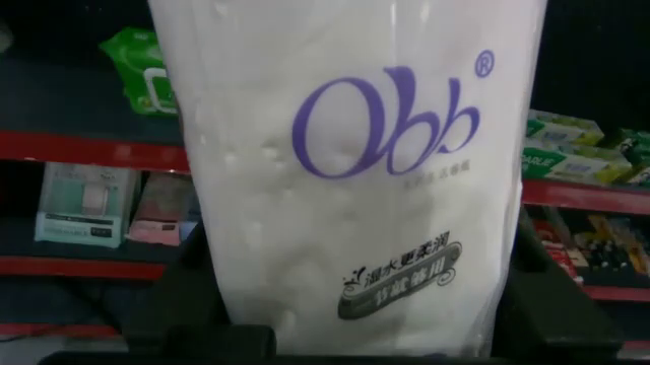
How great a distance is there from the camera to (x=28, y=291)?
3.423 feet

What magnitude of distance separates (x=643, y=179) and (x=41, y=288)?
1535 mm

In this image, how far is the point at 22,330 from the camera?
1012 mm

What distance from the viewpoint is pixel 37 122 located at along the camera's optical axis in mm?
439

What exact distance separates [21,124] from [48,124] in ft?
0.097

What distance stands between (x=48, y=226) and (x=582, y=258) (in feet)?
4.510

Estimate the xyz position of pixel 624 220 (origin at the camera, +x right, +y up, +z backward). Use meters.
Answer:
(0.959, -0.109, -1.044)

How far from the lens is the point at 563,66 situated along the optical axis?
68.8 cm

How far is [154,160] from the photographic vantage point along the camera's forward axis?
44.3cm

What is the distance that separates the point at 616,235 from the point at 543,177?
76.0 cm

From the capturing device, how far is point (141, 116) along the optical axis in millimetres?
466

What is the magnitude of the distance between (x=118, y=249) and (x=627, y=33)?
116.5cm

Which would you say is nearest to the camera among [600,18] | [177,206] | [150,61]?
[150,61]

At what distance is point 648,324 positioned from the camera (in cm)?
122.7

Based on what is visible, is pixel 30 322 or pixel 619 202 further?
pixel 30 322

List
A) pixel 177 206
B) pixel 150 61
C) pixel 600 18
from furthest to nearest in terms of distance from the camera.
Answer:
1. pixel 177 206
2. pixel 600 18
3. pixel 150 61

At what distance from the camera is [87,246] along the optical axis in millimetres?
772

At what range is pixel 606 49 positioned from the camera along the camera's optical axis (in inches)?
26.00

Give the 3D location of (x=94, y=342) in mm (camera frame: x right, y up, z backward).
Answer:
(-708, -490, -1039)

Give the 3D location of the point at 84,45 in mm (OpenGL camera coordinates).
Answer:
(-393, 234, -548)

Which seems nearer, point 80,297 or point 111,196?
point 111,196

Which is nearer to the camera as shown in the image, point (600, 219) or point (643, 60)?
point (643, 60)

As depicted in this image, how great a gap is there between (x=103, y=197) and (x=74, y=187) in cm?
6.3
